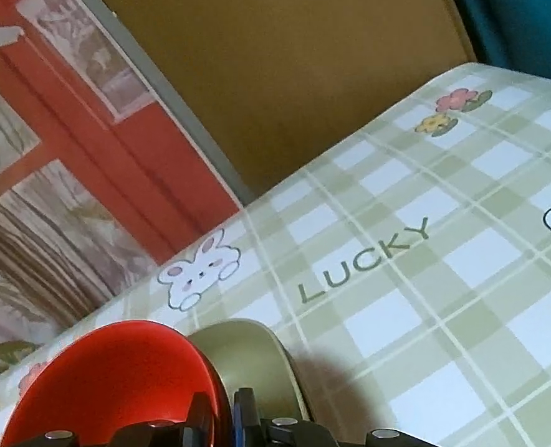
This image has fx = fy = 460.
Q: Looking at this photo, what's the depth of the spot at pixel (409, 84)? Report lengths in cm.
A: 47.3 cm
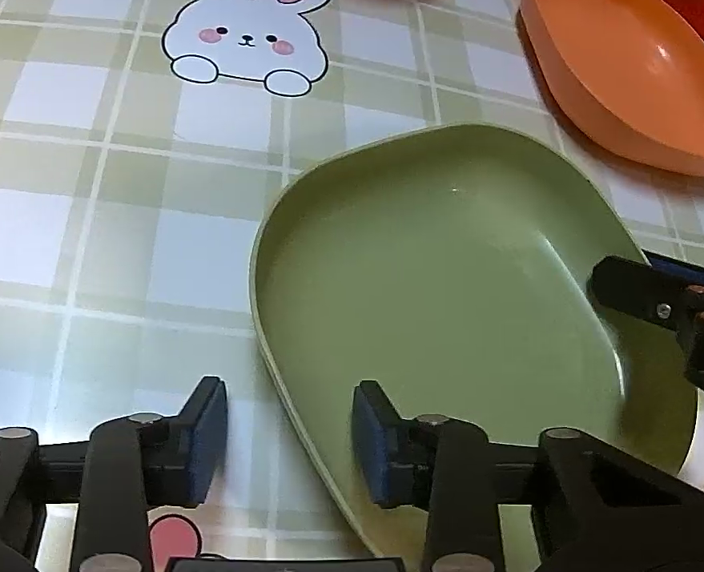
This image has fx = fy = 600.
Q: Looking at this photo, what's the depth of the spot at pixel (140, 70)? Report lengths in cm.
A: 22.0 cm
